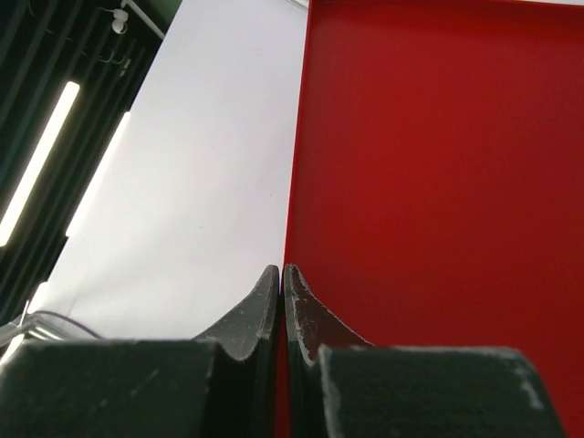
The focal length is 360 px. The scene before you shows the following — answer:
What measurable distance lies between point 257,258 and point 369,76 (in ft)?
2.27

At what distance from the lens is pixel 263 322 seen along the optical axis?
0.282 feet

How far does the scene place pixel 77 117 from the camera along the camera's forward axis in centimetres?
215.0

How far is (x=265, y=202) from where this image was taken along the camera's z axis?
84.4cm

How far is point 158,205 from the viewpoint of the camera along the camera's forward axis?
2.796ft

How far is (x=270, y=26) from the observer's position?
2.641 ft

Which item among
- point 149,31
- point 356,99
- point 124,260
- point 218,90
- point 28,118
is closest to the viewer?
point 356,99

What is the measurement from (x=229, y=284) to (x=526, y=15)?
2.508ft

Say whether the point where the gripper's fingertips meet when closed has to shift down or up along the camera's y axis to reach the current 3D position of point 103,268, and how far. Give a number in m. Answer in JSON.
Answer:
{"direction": "down", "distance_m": 0.096}

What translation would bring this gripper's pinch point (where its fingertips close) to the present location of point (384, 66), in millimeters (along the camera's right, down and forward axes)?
(57, -110, 55)

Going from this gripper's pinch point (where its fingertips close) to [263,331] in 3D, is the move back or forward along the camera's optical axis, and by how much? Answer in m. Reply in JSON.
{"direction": "back", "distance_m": 0.069}

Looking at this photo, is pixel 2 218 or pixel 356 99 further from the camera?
pixel 2 218

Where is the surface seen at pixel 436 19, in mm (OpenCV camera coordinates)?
(87, -122, 213)

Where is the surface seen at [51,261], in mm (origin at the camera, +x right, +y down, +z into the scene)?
(-1592, 261, 2343)

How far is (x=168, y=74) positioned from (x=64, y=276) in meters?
0.57

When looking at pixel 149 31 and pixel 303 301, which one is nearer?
pixel 303 301

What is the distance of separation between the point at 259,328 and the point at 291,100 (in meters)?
0.79

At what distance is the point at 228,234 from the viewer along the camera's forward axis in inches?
33.54

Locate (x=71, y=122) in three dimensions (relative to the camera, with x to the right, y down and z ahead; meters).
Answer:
(-1.329, -0.599, 2.134)

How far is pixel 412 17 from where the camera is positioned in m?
0.21

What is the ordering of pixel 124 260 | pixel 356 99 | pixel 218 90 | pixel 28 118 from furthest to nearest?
pixel 28 118
pixel 124 260
pixel 218 90
pixel 356 99

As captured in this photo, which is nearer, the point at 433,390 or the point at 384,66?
the point at 433,390

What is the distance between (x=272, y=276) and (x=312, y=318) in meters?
0.04

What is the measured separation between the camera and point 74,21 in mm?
1811

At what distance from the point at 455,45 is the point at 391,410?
233mm

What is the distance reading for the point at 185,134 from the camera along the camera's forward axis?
83.3 centimetres

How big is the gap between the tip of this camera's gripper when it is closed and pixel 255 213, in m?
0.70
